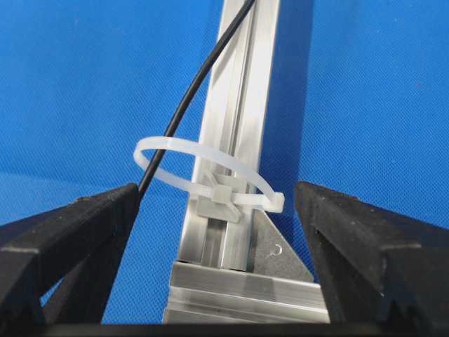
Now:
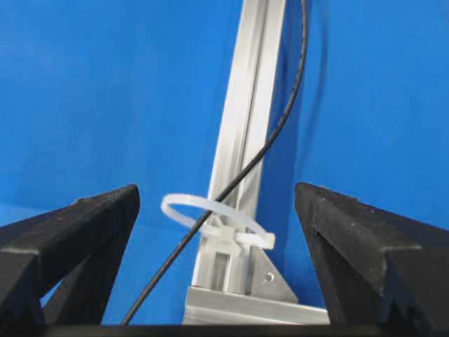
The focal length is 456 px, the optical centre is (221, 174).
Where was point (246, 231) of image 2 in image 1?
[247, 191]
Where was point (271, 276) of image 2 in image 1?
[278, 248]
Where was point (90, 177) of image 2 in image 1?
[50, 128]
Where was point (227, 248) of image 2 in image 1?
[223, 213]
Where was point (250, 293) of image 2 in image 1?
[252, 270]
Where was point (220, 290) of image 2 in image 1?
[214, 266]
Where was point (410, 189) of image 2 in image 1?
[444, 141]
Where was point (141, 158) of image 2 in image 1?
[114, 104]
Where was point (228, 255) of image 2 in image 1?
[224, 222]
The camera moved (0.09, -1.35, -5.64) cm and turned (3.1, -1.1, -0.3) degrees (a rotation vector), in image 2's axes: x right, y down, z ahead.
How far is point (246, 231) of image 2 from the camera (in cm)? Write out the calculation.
Match in image 1: (247, 191)
Lens distortion: small
Corrected for the turn = (247, 191) rotated by (-3.1, 1.1, 0.3) degrees = (256, 216)
Parallax in y = 216 − 231 = -15 px
Pixels from centre = 216 − 174 = 42 px
Depth = (focal length × move down − pixels from centre × move ahead) / parallax = (456 × (-1.35) − 42 × (-5.64)) / (-15) = (-615.6 − (-236.88)) / (-15) = -378.72 / (-15) = 25.2 cm
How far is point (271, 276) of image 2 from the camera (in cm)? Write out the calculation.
Match in image 1: (278, 248)
Lens distortion: small
Corrected for the turn = (278, 248) rotated by (-3.1, 1.1, 0.3) degrees = (287, 274)
Parallax in x = 287 − 271 = 16 px
Pixels from centre = 287 − 221 = 66 px
Depth = (focal length × move right − pixels from centre × move ahead) / parallax = (456 × 0.09 − 66 × (-5.64)) / 16 = (41.04 − (-372.24)) / 16 = 413.28 / 16 = 25.8 cm
